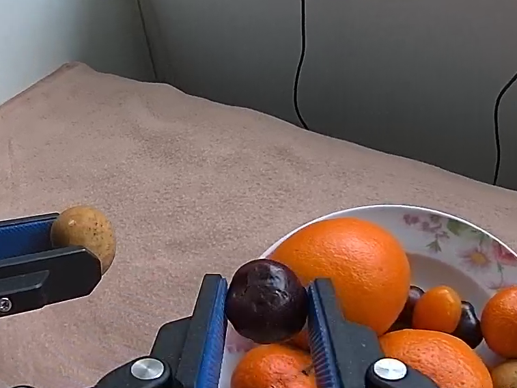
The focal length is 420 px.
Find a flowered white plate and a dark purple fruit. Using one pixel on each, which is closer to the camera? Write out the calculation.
Flowered white plate: at (447, 248), depth ≈ 22.8 cm
Dark purple fruit: at (265, 305), depth ≈ 10.9 cm
Depths: 10.9 < 22.8
Answer: dark purple fruit
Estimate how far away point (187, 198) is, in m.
0.30
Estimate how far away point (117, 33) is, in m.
0.55
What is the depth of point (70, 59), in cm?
49.3
